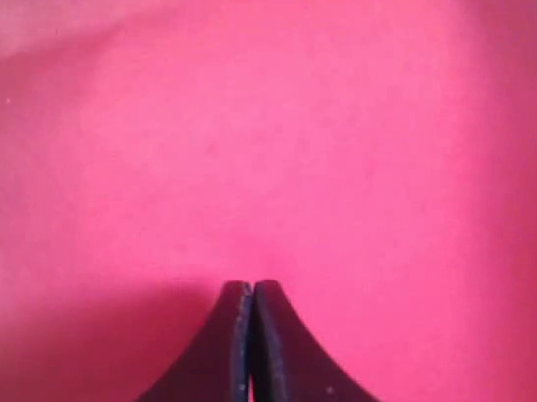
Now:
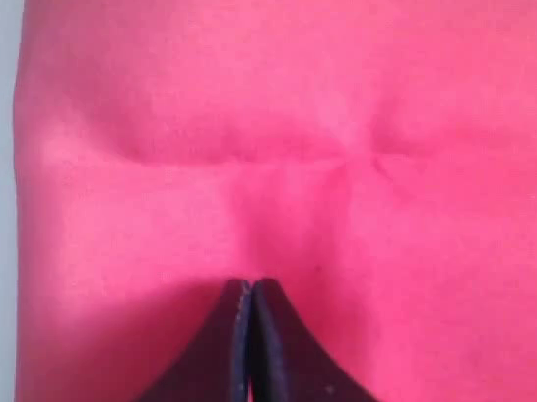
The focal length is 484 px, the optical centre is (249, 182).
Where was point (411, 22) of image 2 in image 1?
out of view
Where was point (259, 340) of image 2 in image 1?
on the gripper
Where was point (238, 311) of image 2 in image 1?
on the gripper
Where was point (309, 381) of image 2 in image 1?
on the gripper
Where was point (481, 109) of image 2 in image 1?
out of view
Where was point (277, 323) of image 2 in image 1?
on the gripper
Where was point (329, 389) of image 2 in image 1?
on the gripper
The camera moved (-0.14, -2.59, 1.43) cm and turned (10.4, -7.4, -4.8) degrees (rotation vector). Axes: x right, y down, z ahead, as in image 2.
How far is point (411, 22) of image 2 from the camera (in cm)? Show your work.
In image 1: out of view, so can't triangulate
Estimated depth ≈ 12.3 cm
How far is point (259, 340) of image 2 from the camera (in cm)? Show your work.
In image 1: it moves with the camera, so can't triangulate
Estimated depth ≈ 9.6 cm
